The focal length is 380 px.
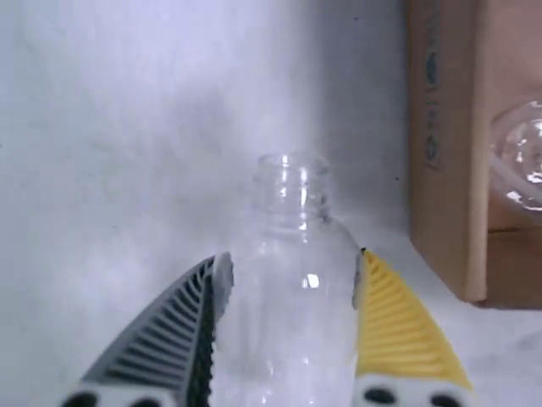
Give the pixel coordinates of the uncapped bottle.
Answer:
(292, 203)

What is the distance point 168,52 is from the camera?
0.146 m

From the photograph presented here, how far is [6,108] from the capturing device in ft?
0.503

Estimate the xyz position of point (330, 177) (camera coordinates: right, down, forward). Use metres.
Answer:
(0.023, -0.010, 0.150)

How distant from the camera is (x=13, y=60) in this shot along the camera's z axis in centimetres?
14.9

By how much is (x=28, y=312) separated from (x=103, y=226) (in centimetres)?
5.5

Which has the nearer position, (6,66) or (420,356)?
(420,356)

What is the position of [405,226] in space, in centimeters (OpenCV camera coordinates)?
(5.2, 0.9, 15.1)

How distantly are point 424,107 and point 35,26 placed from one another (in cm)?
14.7

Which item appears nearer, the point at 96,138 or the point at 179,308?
the point at 179,308

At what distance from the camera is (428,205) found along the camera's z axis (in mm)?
123

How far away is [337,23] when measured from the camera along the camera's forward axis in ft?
0.455

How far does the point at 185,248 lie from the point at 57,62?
3.47 inches

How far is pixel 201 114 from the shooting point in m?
0.149

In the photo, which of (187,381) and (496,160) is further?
(496,160)

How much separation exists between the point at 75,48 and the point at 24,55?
0.82 inches

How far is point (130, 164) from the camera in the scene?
15.5 centimetres

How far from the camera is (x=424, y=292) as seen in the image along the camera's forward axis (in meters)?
0.156
